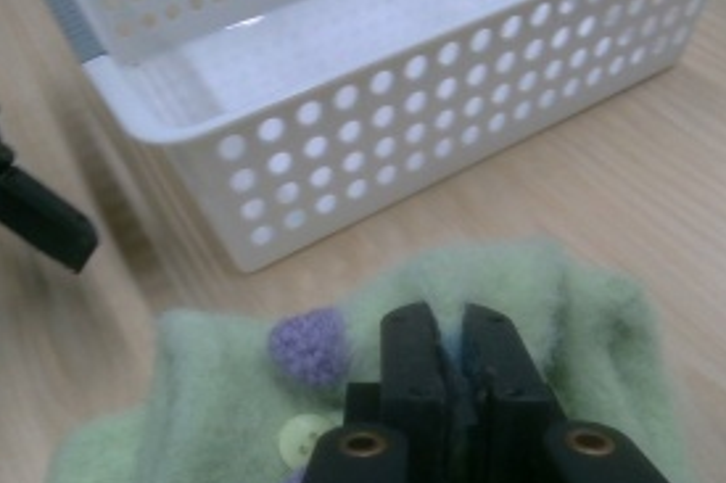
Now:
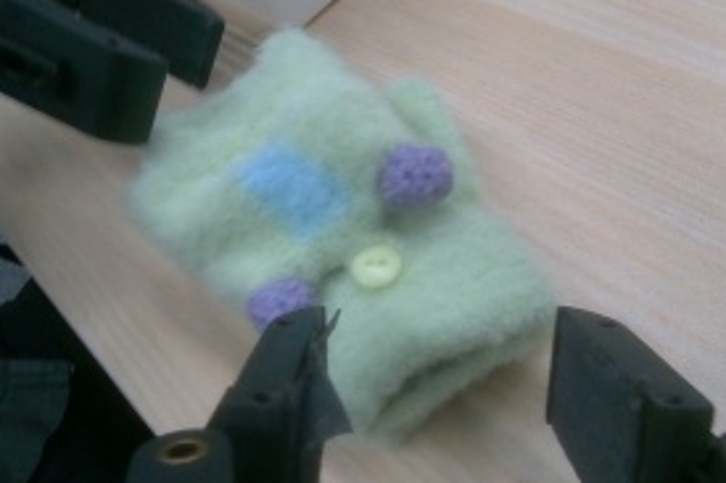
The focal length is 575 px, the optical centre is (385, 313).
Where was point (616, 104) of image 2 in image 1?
hidden
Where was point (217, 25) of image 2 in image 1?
moved
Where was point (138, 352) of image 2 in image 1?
out of view
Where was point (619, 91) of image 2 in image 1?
hidden
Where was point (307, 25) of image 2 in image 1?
[267, 272]
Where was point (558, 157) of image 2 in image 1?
out of view
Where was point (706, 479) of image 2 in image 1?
on the gripper
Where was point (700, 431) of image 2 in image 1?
on the gripper
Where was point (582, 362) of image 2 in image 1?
on the gripper
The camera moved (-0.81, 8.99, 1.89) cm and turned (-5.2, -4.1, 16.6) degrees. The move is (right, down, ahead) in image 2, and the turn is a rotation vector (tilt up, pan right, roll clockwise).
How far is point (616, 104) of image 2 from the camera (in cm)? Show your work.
In image 1: hidden, so can't triangulate
Estimated depth ≈ 17.7 cm
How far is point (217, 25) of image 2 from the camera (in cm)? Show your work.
In image 1: it moved, so can't triangulate
Estimated depth ≈ 16.9 cm
